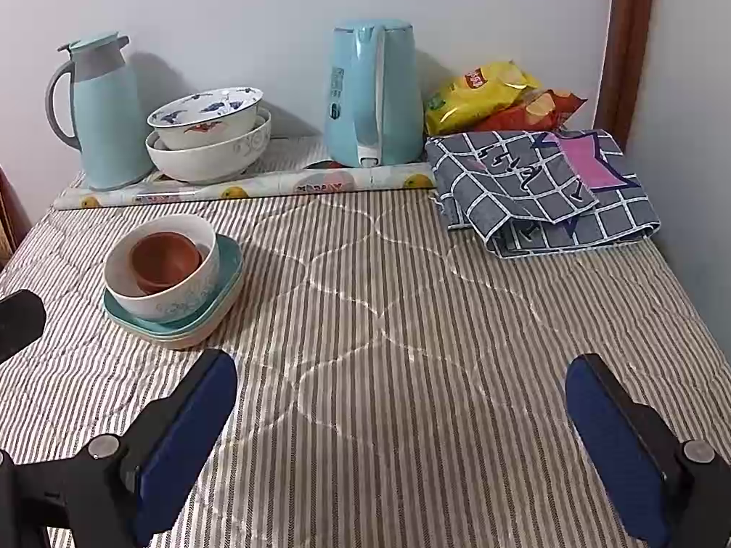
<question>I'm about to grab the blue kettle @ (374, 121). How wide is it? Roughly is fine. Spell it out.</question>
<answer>Thirteen centimetres</answer>
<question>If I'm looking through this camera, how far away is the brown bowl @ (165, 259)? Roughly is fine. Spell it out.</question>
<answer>Forty centimetres</answer>
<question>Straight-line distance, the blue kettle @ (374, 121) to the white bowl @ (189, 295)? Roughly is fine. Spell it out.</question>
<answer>Thirty centimetres</answer>
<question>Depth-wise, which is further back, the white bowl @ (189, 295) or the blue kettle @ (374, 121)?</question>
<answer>The blue kettle</answer>
